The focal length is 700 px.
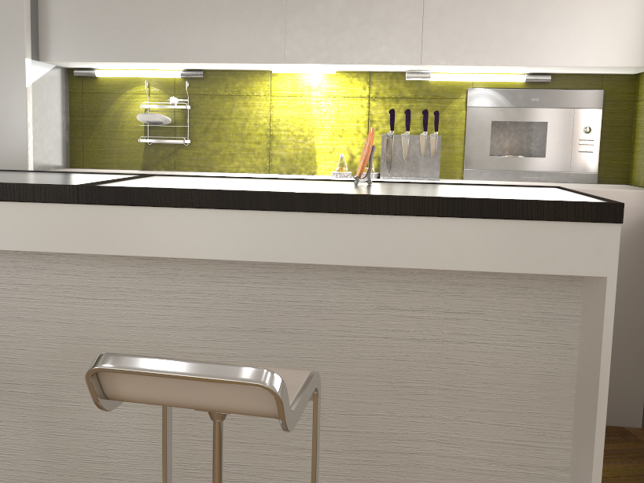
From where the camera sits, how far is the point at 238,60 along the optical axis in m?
3.32

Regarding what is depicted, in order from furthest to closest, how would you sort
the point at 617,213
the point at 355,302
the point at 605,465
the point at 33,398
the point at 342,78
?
the point at 342,78 → the point at 605,465 → the point at 33,398 → the point at 355,302 → the point at 617,213

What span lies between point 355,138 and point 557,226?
6.31 ft

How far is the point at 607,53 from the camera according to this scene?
3178 millimetres

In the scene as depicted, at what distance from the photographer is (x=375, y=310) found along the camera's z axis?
2132 millimetres

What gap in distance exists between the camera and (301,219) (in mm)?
1902

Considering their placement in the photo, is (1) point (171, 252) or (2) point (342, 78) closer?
(1) point (171, 252)

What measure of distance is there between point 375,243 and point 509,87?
201cm

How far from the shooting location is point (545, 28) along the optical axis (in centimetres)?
318

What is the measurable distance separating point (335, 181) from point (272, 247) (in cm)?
65

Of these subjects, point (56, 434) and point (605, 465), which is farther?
point (605, 465)

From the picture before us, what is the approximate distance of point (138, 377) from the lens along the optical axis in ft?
4.47

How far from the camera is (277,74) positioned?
364 centimetres

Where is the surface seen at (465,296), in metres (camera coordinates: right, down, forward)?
(0.43, 0.16, 2.10)

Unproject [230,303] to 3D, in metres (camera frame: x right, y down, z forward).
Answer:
(-0.28, 0.19, 2.17)

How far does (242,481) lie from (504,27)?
7.43 ft

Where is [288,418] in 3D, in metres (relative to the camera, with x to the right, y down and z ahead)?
(-0.07, 0.34, 1.35)

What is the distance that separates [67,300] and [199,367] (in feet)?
3.53

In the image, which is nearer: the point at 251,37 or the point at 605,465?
the point at 605,465

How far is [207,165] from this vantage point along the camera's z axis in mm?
3739

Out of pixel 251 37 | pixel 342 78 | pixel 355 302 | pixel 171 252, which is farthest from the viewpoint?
pixel 342 78

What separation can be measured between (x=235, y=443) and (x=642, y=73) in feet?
8.60

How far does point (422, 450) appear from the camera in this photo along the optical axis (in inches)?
85.9
